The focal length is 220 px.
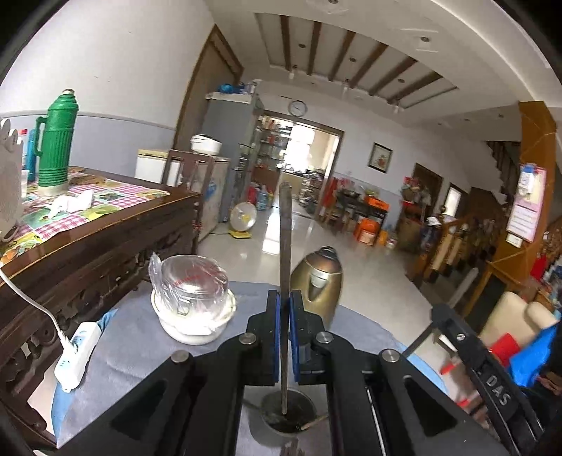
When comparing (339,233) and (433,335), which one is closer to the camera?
(433,335)

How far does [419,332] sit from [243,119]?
3.152m

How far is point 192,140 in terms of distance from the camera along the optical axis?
1.983 m

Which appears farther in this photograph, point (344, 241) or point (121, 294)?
point (344, 241)

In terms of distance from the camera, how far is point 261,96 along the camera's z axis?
3863 millimetres

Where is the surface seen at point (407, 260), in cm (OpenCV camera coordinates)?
(257.0, 39.0, 380.3)

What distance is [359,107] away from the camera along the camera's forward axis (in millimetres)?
3794

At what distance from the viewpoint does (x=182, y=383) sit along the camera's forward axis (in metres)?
0.052

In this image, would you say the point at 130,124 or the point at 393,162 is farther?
the point at 393,162

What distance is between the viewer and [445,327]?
11.3 cm

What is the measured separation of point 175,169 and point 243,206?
3.932 ft

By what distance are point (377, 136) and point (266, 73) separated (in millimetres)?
2700

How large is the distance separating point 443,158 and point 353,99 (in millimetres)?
2675

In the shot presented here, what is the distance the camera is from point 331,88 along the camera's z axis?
3.385 metres

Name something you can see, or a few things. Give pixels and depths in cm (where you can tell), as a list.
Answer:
- grey cloth (130, 358): 29.9 cm
- gold kettle (321, 281): 45.4 cm
- upright chopstick (285, 246)
- round metal cup (291, 410): 24.3 cm
- white bowl (193, 316): 35.5 cm

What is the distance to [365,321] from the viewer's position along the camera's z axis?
64.0cm

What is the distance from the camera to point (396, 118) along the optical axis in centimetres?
364.6

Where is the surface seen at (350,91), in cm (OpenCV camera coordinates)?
(131.4, -283.8, 320.1)
